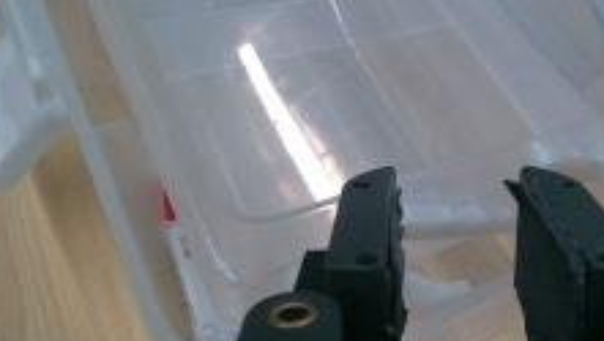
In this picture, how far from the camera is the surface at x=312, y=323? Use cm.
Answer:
about 7.2 cm
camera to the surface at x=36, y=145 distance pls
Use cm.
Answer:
about 23.0 cm
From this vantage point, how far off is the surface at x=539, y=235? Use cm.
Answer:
about 8.9 cm
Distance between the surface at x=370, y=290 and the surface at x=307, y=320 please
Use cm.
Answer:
about 1.0 cm
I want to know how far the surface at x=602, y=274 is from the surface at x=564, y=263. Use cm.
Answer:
about 0.7 cm
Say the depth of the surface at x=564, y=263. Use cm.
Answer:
about 7.7 cm
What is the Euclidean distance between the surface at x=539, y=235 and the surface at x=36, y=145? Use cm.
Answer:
about 19.2 cm
